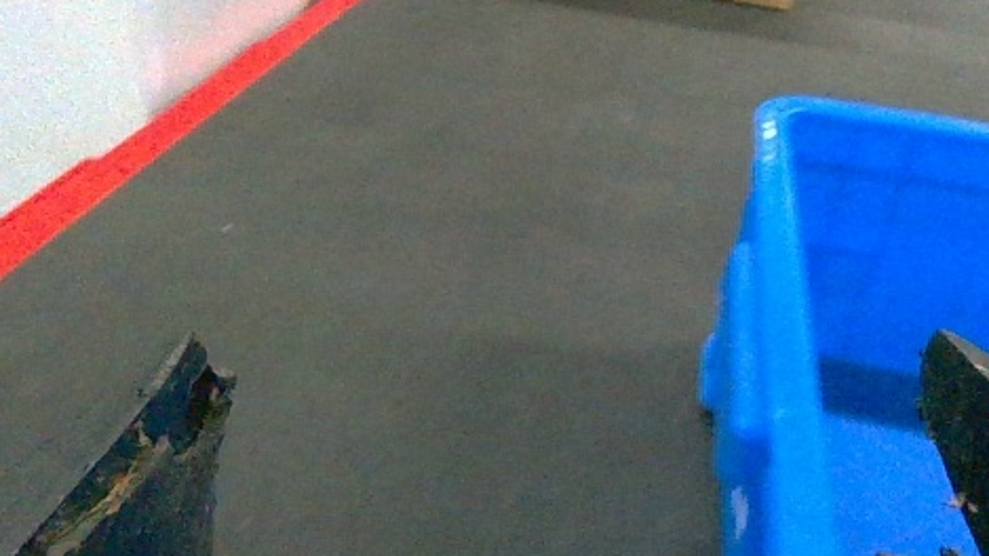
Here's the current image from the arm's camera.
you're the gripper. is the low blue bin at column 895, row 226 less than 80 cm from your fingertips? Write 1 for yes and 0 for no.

1

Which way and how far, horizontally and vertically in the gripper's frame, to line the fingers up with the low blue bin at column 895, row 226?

right: 20.0 cm / down: 17.7 cm

